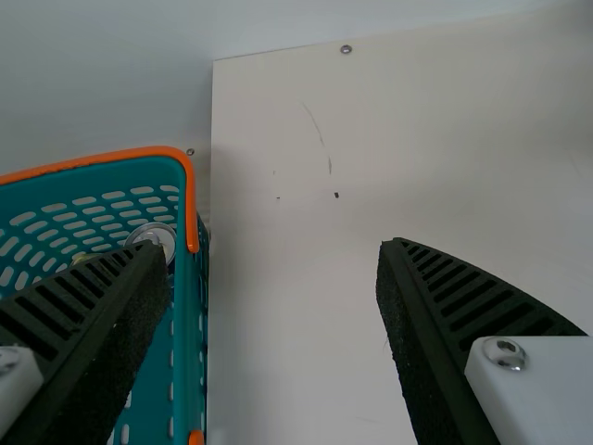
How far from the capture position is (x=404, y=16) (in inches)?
17.04

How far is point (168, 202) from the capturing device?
0.41 meters

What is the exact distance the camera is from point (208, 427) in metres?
0.28

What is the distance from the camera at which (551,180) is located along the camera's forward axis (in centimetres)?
33.9

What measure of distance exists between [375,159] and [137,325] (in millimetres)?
313

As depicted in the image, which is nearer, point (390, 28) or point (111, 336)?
point (111, 336)

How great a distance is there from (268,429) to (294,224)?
17.3 centimetres

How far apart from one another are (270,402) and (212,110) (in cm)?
31.6

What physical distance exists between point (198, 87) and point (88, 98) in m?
0.15

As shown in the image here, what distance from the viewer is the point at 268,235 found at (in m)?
0.35

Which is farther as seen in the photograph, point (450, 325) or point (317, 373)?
point (317, 373)

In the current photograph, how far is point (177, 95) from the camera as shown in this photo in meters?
0.50

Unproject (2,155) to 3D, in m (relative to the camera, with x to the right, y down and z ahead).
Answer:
(-0.431, -0.090, 0.524)

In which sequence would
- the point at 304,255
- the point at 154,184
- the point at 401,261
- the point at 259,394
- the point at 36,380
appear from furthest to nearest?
the point at 154,184 → the point at 304,255 → the point at 259,394 → the point at 401,261 → the point at 36,380

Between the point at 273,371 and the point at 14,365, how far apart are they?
0.820 ft

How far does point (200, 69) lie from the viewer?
0.47 metres

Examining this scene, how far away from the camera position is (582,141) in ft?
1.16

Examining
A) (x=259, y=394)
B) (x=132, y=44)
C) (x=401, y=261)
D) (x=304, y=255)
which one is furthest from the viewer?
(x=132, y=44)

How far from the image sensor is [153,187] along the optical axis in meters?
0.39

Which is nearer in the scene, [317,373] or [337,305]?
[317,373]

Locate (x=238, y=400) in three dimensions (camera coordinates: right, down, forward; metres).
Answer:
(-0.046, 0.145, 0.285)

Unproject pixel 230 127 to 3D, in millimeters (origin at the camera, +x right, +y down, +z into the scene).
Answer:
(-75, -102, 411)

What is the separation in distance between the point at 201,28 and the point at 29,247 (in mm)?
324
